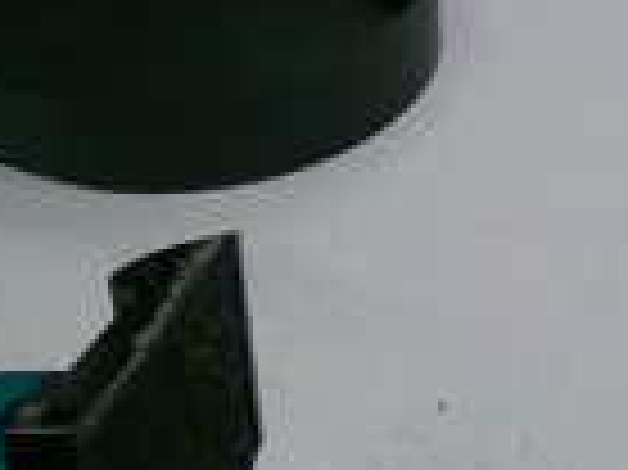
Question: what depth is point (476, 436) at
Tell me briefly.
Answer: Seen from the camera, point (476, 436) lies at a depth of 8.0 in.

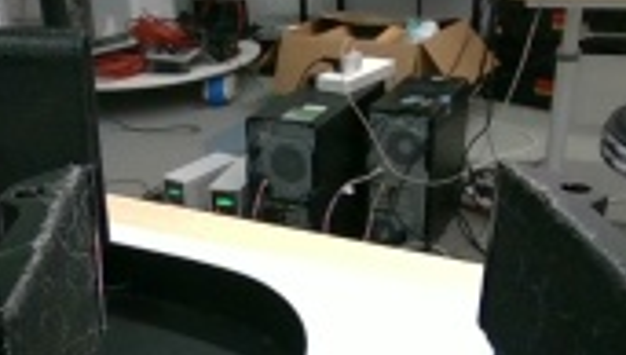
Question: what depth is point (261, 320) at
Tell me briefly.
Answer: Seen from the camera, point (261, 320) lies at a depth of 14.5 in.

